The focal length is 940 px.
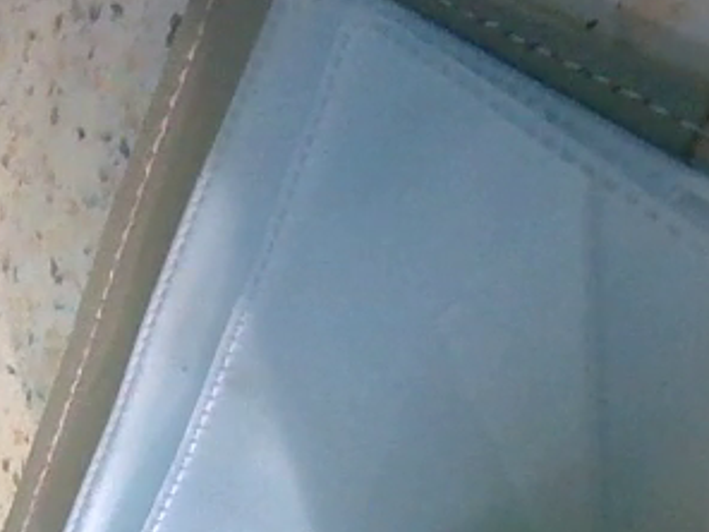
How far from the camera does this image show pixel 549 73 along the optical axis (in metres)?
0.087

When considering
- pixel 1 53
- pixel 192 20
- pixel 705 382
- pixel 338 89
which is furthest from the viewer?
pixel 1 53

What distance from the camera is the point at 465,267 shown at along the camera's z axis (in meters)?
0.088

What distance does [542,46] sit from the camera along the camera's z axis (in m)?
0.088

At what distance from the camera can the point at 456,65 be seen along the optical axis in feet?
0.291

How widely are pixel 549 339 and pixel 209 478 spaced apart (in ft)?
0.160

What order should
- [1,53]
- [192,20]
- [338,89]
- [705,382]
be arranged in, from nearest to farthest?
[705,382] < [338,89] < [192,20] < [1,53]

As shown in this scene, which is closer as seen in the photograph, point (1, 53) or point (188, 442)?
point (188, 442)

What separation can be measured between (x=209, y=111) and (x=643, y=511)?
2.64 inches

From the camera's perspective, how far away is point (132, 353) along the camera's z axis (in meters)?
0.122

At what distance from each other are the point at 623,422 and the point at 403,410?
2.3 cm

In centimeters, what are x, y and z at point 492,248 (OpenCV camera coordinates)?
(1.3, -0.2, 8.6)

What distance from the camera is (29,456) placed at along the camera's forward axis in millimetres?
141

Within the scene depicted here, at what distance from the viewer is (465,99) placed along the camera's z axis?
0.288 feet

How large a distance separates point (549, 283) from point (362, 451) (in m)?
0.028

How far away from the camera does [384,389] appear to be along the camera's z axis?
94 millimetres

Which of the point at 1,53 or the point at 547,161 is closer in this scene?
the point at 547,161

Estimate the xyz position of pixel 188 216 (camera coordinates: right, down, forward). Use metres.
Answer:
(-0.020, -0.006, 0.115)

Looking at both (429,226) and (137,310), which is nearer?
(429,226)

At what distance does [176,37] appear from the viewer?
120 millimetres

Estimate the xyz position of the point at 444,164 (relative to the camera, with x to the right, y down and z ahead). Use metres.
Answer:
(0.008, -0.010, 0.089)

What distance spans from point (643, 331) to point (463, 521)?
1.02 inches
